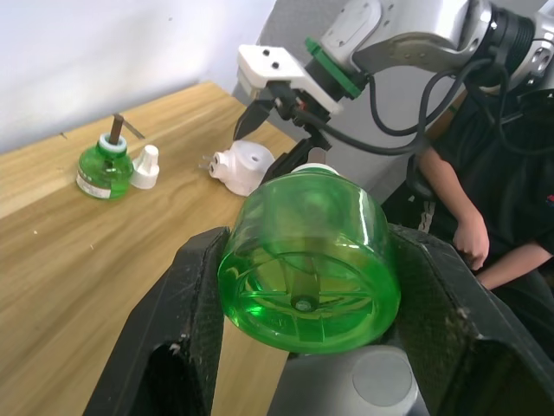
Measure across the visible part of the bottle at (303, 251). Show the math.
Actual size ≈ 4.9 cm
Endpoints: (291, 173), (319, 352)
Apparent size = √((319 - 291)² + (352 - 173)²) = 181 px
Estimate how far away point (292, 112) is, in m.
0.28
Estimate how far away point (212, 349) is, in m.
0.07
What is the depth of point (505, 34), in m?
0.27
